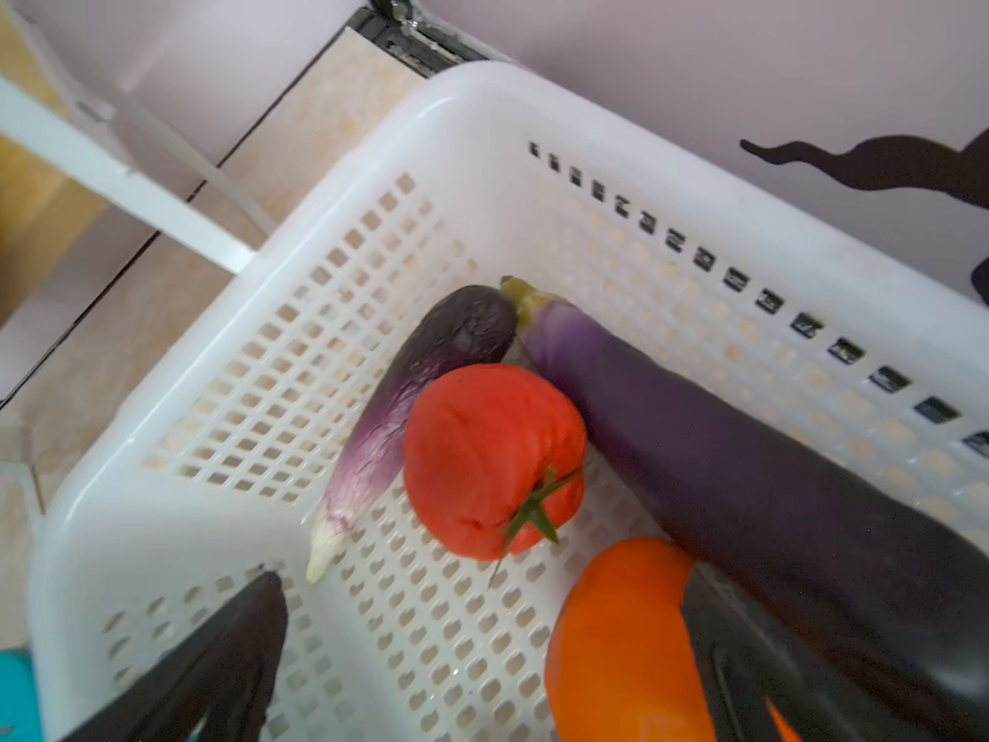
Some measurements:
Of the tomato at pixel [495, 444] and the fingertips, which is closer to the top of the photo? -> The tomato at pixel [495, 444].
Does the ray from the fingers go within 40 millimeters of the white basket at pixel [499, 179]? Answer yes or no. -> No.
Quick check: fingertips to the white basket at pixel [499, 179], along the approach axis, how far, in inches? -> ~5.4 inches.
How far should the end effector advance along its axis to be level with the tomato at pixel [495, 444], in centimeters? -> ~5.4 centimeters.
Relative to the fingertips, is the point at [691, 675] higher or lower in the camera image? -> Lower.
